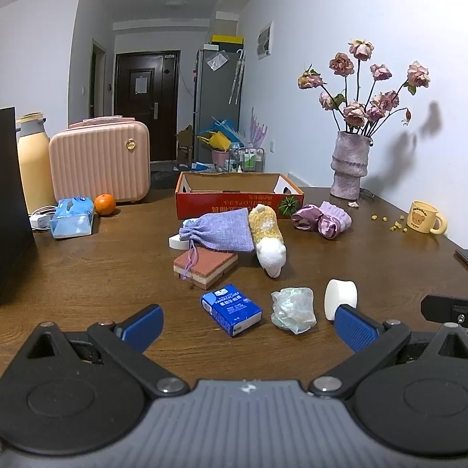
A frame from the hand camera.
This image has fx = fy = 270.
**To drag a cursor across this photo from the yellow mug to the yellow-and-white plush toy, which way would you move the mouse, left or right? Answer in JSON.**
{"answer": "left"}

**Sliding the yellow mug straight sideways out of the frame, which way is the longer trip, right or left? Answer in JSON.**
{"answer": "left"}

**Suppose a leash fixed at the camera lets a toy go as far as the brick-coloured sponge block at pixel (212, 265) at most. Could the toy get to the yellow mug? Answer in JSON.**
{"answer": "no"}

